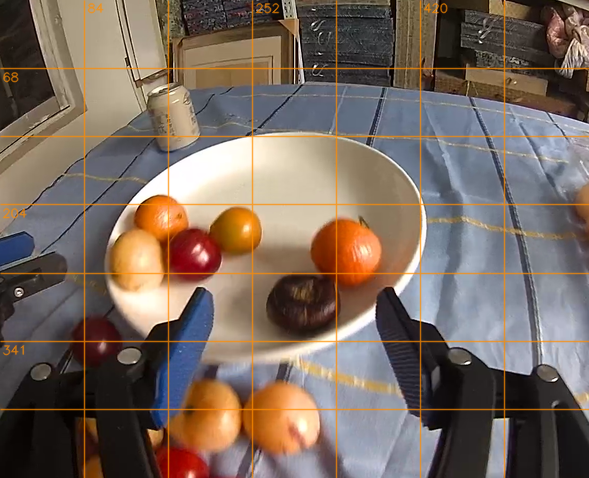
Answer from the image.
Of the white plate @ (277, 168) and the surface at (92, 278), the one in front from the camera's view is the surface at (92, 278).
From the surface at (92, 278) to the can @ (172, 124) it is 9 inches.
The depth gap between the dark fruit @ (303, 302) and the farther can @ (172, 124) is 8 inches.
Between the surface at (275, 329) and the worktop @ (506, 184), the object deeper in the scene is the worktop @ (506, 184).
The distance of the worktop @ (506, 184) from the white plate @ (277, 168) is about 10 inches.
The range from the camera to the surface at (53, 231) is 13 inches.
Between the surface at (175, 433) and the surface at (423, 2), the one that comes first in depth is the surface at (175, 433).
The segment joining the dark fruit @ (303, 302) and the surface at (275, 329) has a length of 1 inch.
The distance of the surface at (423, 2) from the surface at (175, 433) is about 53 inches.
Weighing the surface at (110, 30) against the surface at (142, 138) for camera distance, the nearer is the surface at (142, 138).
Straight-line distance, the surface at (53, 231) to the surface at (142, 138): 9 inches.
